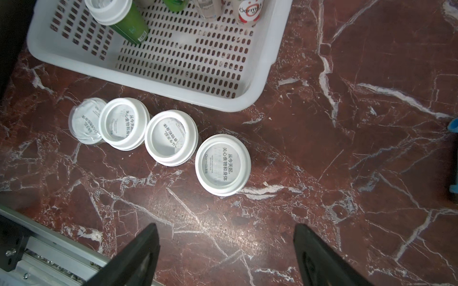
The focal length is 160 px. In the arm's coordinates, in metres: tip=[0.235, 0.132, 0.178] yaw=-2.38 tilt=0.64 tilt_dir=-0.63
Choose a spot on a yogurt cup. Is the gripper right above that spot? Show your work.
Yogurt cup: at (223, 161)
Spot straight below the gripper: (239, 191)
Error right in the image ≈ -0.017 m
Error up in the image ≈ 0.043 m
Image right, in the arm's axes = (cos(yaw), sin(yaw)) = (cos(-2.38), sin(-2.38)) = (-0.724, -0.690)
Image up, in the arm's axes = (-sin(yaw), cos(yaw)) = (0.690, -0.724)
Move = error right × image right + error up × image up = -0.017 × (-0.724, -0.690) + 0.043 × (0.690, -0.724) = (0.042, -0.019) m
Target = tip + move = (0.235, 0.132) + (0.042, -0.019) = (0.277, 0.113) m
Length of the move = √(0.042² + (-0.019)²) = 0.046 m
Lined up (within 0.02 m)? 0.046 ≥ 0.02, so no
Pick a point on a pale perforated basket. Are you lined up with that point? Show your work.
Pale perforated basket: at (204, 63)
Spot straight below the gripper: (239, 191)
Error right in the image ≈ -0.062 m
Error up in the image ≈ 0.211 m
Image right, in the arm's axes = (cos(yaw), sin(yaw)) = (cos(-2.38), sin(-2.38)) = (-0.724, -0.690)
Image up, in the arm's axes = (-sin(yaw), cos(yaw)) = (0.690, -0.724)
Move = error right × image right + error up × image up = -0.062 × (-0.724, -0.690) + 0.211 × (0.690, -0.724) = (0.190, -0.110) m
Target = tip + move = (0.235, 0.132) + (0.190, -0.110) = (0.425, 0.022) m
Length of the move = √(0.190² + (-0.110)²) = 0.220 m
Lined up (within 0.02 m)? 0.220 ≥ 0.02, so no
